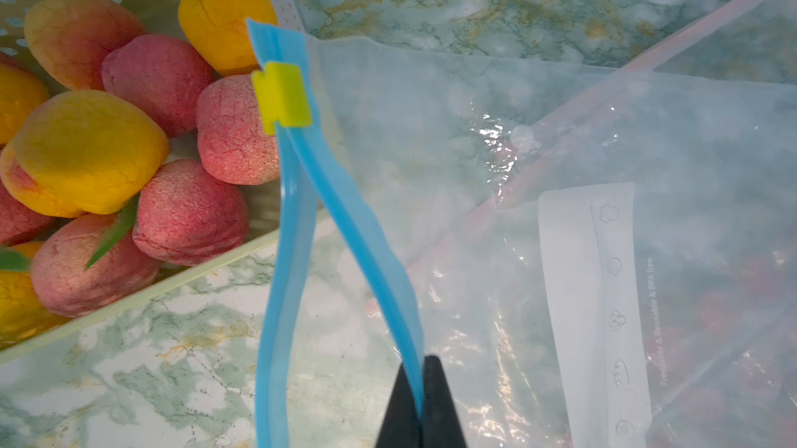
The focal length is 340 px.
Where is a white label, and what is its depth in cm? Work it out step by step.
Location: (584, 216)
Endpoints: (554, 341), (641, 334)
Apparent size = sqrt((641 - 554)^2 + (341 - 334)^2) = 87 px
Real size: about 6.0 cm
Depth = focal length * real size / apparent size = 340 * 6.0 / 87 = 23.4 cm
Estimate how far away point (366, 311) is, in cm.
24.9
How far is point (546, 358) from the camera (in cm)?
24.0
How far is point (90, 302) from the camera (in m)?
0.204
